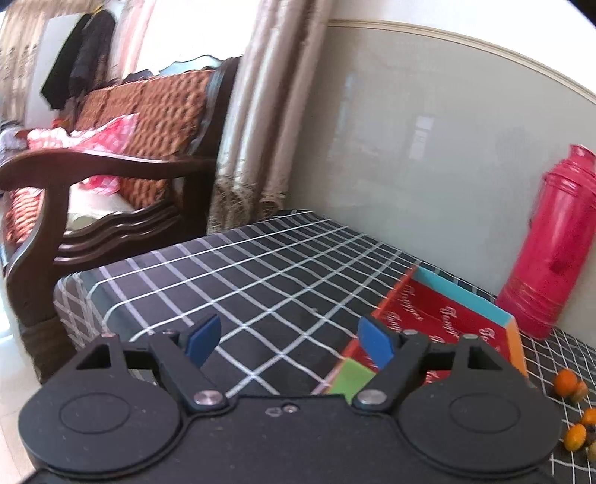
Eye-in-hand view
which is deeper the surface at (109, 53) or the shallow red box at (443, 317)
The surface at (109, 53).

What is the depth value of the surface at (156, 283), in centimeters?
Roughly 27.5 centimeters.

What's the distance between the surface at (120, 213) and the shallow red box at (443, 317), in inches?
Roughly 28.2 inches.

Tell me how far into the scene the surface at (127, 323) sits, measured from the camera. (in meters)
Roughly 0.213 meters.

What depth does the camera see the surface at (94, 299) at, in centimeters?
Roughly 23.1 centimeters.

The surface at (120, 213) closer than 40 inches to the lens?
Yep.

